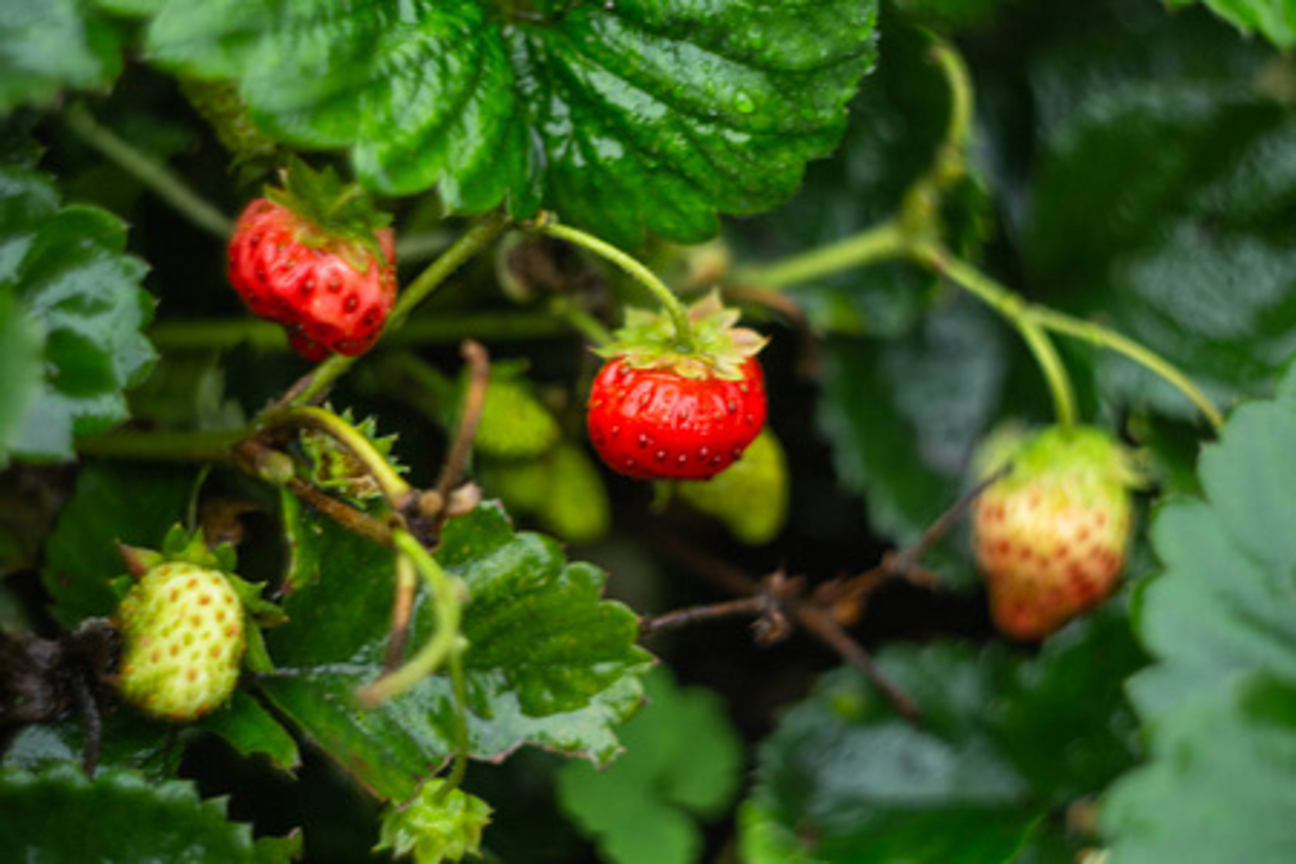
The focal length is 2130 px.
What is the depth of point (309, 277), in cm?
23.1
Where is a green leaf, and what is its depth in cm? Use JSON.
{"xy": [505, 663], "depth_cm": 24.2}
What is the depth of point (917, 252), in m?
0.305
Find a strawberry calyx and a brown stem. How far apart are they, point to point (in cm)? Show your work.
Strawberry calyx: at (678, 358), depth ≈ 24.4 cm
Brown stem: at (704, 614), depth ≈ 26.2 cm
Difference across the image ≈ 3.1 cm
Depth difference = 26.2 - 24.4 = 1.8 cm
Straight-line distance = √(difference across the image² + depth difference²) = √(3.1² + 1.8²) = 3.6 cm
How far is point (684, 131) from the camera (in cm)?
24.8
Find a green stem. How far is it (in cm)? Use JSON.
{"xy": [413, 298], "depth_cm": 24.4}
